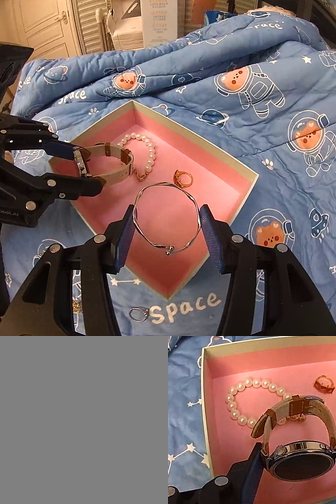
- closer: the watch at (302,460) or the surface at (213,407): The watch at (302,460)
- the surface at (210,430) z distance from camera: 0.140 m
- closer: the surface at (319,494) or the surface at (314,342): The surface at (319,494)
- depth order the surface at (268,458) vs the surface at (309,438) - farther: The surface at (309,438)
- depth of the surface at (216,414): 0.186 m
